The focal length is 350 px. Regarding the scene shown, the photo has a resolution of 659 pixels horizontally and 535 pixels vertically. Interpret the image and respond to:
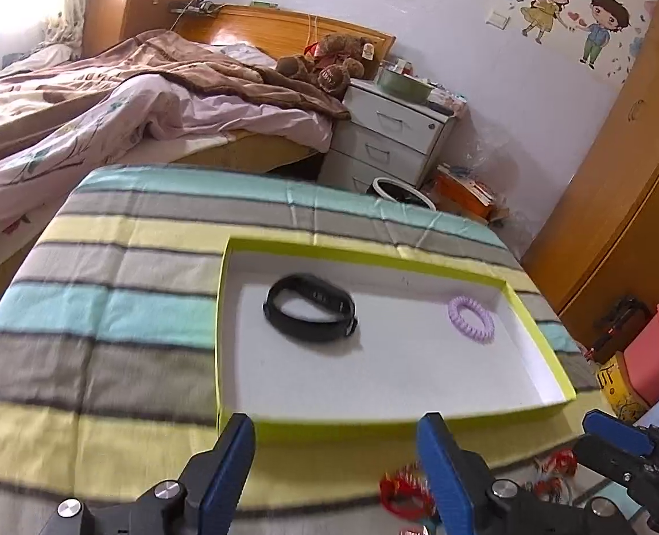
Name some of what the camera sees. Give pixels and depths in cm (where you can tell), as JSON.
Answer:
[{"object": "black wristband", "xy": [310, 316]}, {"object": "bed", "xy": [54, 116]}, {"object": "striped cloth", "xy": [113, 363], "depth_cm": 17.8}, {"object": "pink container", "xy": [656, 363]}, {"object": "purple coil bracelet", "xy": [471, 318]}, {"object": "white nightstand", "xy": [388, 139], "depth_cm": 128.0}]

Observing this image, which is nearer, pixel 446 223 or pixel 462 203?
pixel 446 223

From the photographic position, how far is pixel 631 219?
706mm

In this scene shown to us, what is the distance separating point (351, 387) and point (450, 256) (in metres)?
0.26

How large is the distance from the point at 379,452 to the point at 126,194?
34.2 cm

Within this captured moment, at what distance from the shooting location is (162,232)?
29.4 centimetres

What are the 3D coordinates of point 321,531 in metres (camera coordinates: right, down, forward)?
(-0.005, 0.131, 0.140)

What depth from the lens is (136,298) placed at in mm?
224

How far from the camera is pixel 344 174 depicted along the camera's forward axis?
1.42m

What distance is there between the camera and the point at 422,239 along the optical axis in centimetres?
42.7

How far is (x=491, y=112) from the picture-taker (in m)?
1.45

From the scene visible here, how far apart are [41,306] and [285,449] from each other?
0.645 feet

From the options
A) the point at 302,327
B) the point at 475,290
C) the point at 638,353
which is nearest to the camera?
the point at 302,327

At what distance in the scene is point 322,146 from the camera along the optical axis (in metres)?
1.28

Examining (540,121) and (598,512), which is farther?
(540,121)

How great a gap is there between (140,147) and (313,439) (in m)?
0.76

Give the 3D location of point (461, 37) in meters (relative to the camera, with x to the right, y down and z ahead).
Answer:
(0.612, -1.160, 1.370)

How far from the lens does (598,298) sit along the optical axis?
82.9 cm
